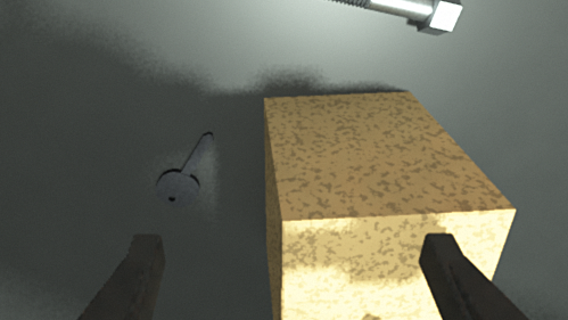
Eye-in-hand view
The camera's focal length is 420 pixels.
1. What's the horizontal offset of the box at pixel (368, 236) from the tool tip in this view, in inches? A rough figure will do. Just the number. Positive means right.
+1
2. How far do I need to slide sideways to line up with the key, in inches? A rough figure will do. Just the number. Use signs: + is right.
-2
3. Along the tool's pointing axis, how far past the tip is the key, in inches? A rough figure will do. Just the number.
3
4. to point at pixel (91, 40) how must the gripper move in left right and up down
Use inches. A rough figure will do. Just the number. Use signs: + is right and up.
-4, +2
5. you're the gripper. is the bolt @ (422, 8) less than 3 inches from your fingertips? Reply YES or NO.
NO.
